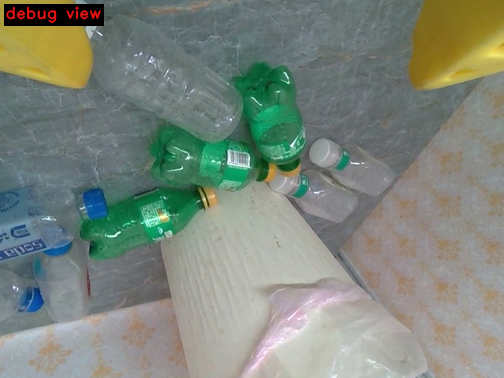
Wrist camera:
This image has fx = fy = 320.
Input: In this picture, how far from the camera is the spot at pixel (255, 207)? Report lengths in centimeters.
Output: 41.8
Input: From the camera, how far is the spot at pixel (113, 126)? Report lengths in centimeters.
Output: 31.8
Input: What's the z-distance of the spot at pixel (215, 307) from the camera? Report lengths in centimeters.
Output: 34.2
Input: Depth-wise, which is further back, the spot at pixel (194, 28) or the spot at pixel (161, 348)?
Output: spot at pixel (161, 348)
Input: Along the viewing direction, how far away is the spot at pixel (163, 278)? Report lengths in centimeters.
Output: 56.0
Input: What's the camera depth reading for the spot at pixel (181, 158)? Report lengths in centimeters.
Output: 31.8
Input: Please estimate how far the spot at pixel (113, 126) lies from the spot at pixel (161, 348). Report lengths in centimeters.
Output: 45.6
